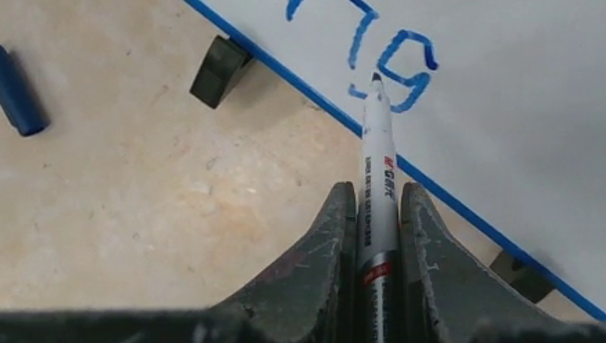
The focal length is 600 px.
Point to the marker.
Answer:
(377,136)
